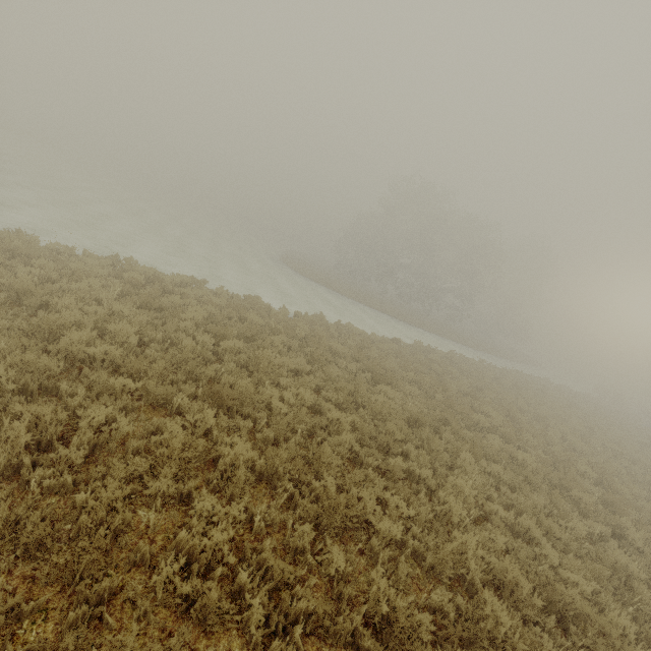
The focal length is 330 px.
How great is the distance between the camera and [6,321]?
20.4 ft

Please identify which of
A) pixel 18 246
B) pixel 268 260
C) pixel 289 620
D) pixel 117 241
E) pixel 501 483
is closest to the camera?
pixel 289 620

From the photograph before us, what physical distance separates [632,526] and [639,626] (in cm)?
435

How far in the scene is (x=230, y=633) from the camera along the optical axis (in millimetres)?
3436

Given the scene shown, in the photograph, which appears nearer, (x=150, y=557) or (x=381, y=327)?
(x=150, y=557)

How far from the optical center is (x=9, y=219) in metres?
13.6

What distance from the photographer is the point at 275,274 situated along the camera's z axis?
29.2 m

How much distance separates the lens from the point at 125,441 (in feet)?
16.9

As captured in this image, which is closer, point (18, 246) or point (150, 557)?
point (150, 557)

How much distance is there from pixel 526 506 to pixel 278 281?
22367mm

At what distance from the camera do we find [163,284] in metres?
11.8

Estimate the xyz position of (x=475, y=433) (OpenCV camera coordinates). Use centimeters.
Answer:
(489, 353, 1061)

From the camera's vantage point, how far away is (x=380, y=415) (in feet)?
29.9

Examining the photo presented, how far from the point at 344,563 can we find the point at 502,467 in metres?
6.86

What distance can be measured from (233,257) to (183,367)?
22810 millimetres

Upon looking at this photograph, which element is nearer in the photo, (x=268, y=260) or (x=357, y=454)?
(x=357, y=454)

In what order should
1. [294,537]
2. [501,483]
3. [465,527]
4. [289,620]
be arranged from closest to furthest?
[289,620]
[294,537]
[465,527]
[501,483]

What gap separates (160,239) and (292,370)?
1807 cm

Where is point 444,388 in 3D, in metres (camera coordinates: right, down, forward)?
(4.88, 2.58, 13.40)
